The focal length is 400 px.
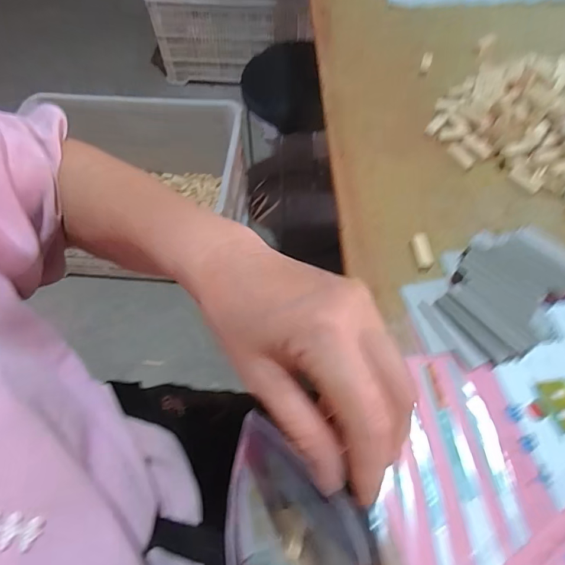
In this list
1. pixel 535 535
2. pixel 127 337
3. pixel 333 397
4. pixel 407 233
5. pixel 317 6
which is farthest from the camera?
pixel 127 337

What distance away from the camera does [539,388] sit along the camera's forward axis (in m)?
0.28

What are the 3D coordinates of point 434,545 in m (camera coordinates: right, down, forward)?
(0.088, 0.152, 0.232)

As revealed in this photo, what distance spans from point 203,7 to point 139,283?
110.4cm

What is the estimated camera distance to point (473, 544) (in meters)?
0.23

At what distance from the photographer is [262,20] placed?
1.62m

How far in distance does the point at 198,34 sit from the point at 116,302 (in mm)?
1141

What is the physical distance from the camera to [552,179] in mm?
366

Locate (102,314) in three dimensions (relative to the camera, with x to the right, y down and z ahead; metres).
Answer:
(-0.516, 0.092, 1.146)

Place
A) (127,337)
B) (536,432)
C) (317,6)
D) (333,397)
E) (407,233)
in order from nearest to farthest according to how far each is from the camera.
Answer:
(333,397) < (536,432) < (407,233) < (317,6) < (127,337)

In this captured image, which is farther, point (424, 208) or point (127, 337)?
point (127, 337)

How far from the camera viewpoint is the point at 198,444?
0.42 meters

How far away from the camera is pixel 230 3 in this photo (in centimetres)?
148.2

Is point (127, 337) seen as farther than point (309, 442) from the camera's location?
Yes

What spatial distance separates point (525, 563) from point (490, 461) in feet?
0.18

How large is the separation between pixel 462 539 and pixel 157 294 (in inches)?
41.65

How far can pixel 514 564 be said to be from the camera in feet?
0.74

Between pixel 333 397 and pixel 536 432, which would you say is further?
pixel 536 432

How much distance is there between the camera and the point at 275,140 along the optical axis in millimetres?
1483

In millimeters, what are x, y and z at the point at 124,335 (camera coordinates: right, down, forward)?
(-450, 151, 1142)

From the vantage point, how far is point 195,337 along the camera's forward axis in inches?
44.50

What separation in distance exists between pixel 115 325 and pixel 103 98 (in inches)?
25.72

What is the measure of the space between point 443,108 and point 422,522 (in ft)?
1.27
